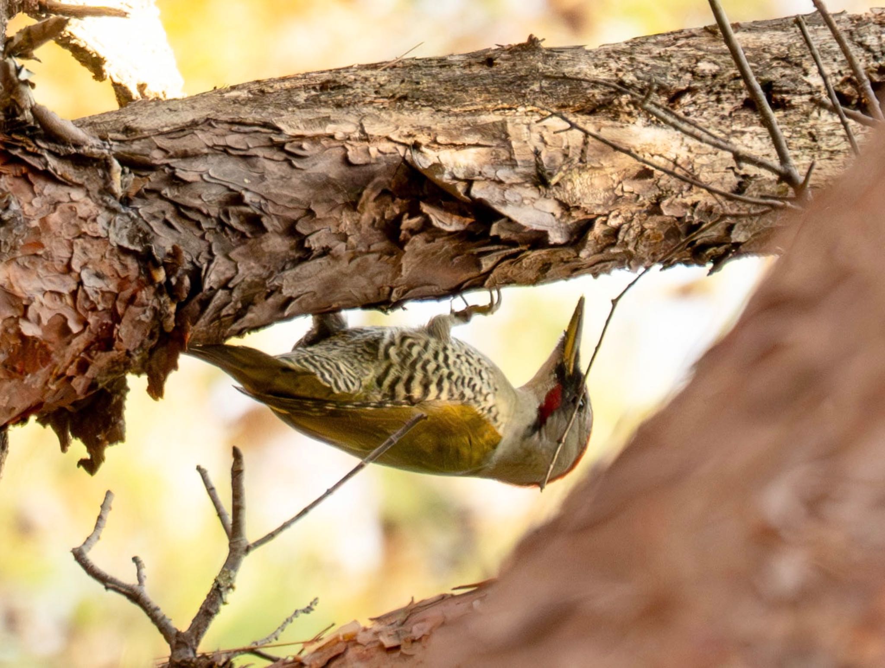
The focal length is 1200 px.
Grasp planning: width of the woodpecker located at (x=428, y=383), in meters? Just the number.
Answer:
0.096
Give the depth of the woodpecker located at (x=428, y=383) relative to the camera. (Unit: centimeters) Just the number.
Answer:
74.1
